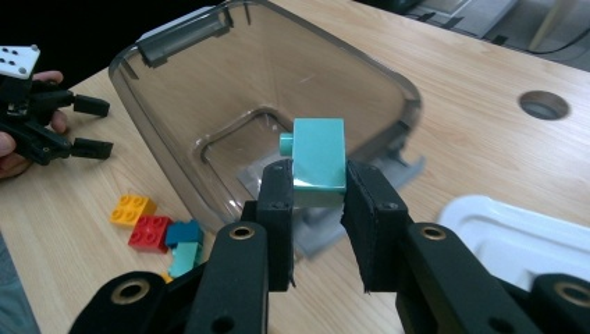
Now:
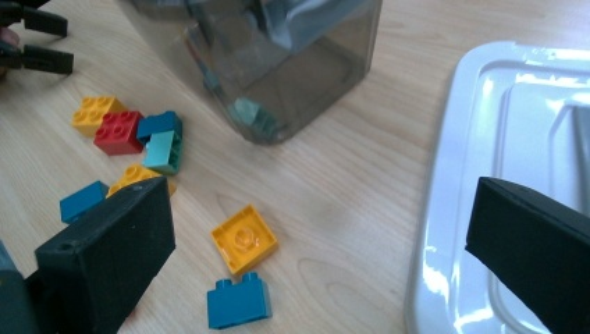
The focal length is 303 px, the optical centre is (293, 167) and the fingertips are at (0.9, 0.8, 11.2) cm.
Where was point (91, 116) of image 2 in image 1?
[127, 216]
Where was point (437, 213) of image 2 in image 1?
out of view
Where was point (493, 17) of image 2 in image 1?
[477, 162]
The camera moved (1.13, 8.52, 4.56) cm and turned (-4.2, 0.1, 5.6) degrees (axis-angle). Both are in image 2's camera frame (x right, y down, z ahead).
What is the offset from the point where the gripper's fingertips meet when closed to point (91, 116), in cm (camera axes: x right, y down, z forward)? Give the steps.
Match in image 1: (127, 216)
Lens distortion: small
Corrected for the turn = (127, 216) rotated by (4.2, -0.1, -5.6) degrees = (133, 209)
Shift in y = 209 - 116 = 93 px
Pixels from centre = 209 - 167 = 42 px
Depth = (focal length * move down - pixels from centre * move ahead) / shift = (303 * 8.52 - 42 * 4.56) / 93 = (2581.56 - 191.52) / 93 = 2390.04 / 93 = 25.7 cm
Right of the camera ≈ -17.3 cm
Down from the camera ≈ -4.4 cm
From the fingertips = (right, down, depth) - fingertips = (-17.3, -4.4, 25.7) - (0.9, 0.8, 11.2) = (-18.2, -5.2, 14.5) cm
If I closed now, would that point be between the fingertips? no
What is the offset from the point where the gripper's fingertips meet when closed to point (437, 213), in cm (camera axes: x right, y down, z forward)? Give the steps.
Match in image 1: out of view, so can't triangulate
Depth by eye ≈ 17.4 cm
Right of the camera = (x - centre x) * depth / focal length = (437 - 293) * 17.4 / 303 = 8.3 cm
Down from the camera = (y - centre y) * depth / focal length = (213 - 167) * 17.4 / 303 = 2.6 cm
From the fingertips = (right, down, depth) - fingertips = (8.3, 2.6, 17.4) - (0.9, 0.8, 11.2) = (7.4, 1.8, 6.2) cm
If I closed now, would that point be between the fingertips? no
